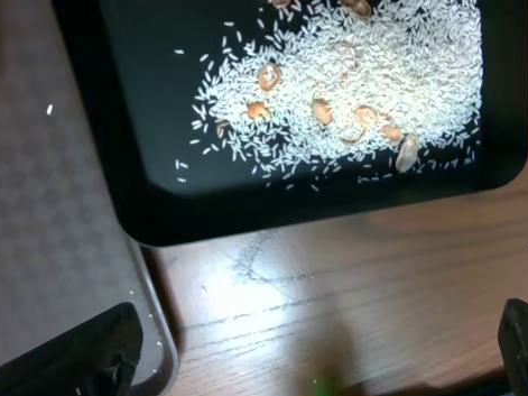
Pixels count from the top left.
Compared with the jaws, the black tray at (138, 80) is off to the left.
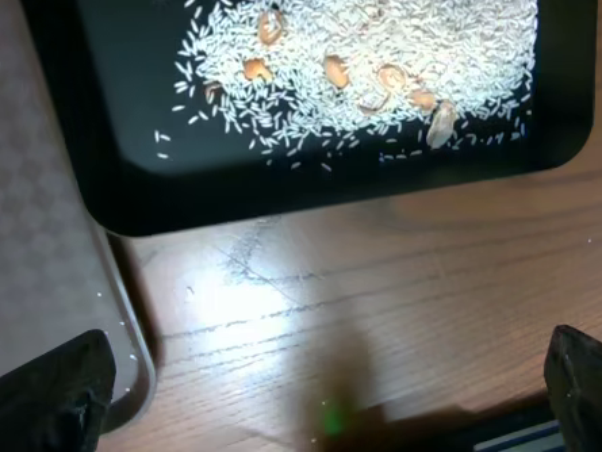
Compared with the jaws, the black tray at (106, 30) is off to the left.
